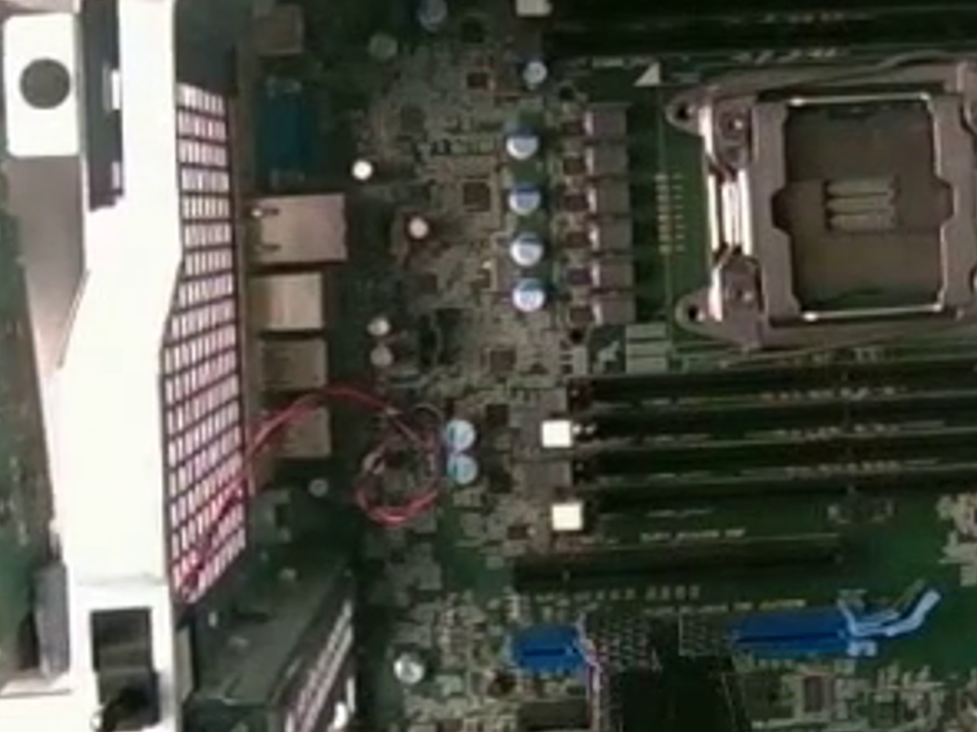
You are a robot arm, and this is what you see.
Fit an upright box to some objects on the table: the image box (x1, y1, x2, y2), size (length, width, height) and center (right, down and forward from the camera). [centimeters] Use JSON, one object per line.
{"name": "blue plastic part", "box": [255, 83, 318, 182], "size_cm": [2.5, 1.3, 3.1], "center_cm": [-5.4, -6.5, 36.1]}

